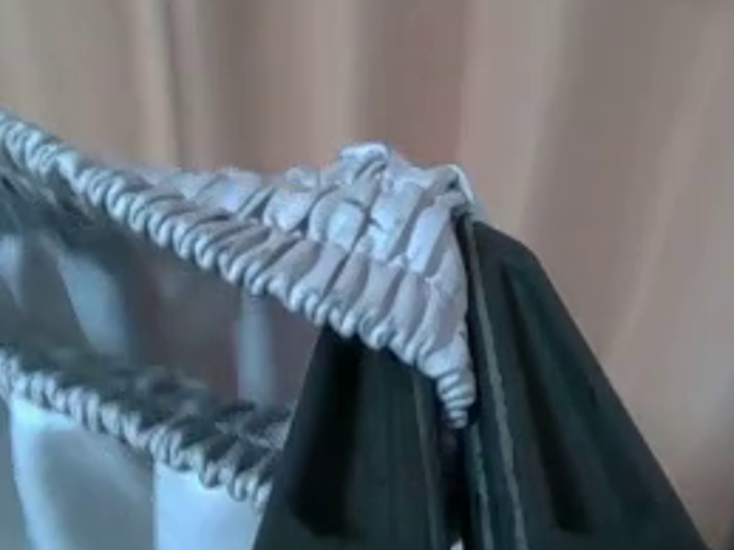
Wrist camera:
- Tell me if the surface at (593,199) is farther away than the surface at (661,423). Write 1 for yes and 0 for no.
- 0
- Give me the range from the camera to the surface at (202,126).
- 0.884 m.
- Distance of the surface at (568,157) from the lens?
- 0.785 m.
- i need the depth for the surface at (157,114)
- 0.935 m.
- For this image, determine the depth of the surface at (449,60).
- 0.767 m.
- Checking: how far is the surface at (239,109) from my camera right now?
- 0.870 m.
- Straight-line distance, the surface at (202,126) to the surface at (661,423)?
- 0.551 m.
